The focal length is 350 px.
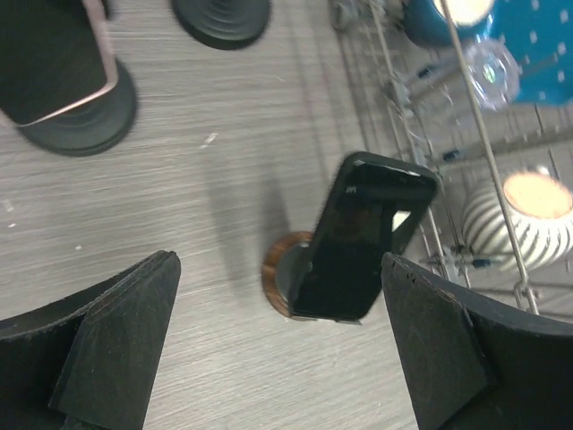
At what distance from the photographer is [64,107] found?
24.0 centimetres

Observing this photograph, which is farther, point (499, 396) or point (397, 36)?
point (397, 36)

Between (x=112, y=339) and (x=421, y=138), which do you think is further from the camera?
(x=421, y=138)

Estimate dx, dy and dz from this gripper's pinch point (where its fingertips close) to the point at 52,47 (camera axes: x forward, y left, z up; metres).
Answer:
(0.035, 0.121, 0.108)

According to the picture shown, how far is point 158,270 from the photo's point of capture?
123 millimetres

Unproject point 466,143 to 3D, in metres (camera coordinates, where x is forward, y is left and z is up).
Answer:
(0.472, -0.242, 0.099)

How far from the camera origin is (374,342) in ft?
1.281

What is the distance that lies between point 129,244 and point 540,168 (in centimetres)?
41.8

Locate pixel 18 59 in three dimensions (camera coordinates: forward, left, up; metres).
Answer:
(0.178, 0.137, 0.080)

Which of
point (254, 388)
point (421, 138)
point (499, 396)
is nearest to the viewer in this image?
point (499, 396)

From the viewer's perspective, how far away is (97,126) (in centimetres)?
31.7

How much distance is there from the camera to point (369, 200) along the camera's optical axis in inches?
9.61

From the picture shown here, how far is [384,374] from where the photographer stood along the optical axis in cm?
38.9

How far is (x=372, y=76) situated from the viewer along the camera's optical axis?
438 millimetres

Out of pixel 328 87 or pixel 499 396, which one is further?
pixel 328 87

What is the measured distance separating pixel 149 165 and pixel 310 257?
18.8 cm

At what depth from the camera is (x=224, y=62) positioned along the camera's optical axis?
38.1cm

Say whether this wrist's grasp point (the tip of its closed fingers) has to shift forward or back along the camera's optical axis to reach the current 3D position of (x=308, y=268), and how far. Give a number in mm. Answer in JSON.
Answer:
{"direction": "forward", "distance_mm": 121}

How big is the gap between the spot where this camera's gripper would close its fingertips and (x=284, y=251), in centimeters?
21.5

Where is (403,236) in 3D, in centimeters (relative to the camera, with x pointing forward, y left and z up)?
(26.6, -8.8, -1.4)

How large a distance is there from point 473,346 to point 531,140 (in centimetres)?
32.7

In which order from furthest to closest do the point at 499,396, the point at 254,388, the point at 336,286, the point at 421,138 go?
the point at 421,138, the point at 254,388, the point at 336,286, the point at 499,396

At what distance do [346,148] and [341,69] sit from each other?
0.100 m

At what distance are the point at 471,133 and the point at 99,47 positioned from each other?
449 mm

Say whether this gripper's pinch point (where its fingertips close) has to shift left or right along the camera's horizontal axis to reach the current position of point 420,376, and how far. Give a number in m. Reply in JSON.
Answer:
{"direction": "right", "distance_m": 0.045}

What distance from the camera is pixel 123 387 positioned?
0.097m

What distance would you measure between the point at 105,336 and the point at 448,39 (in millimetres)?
406
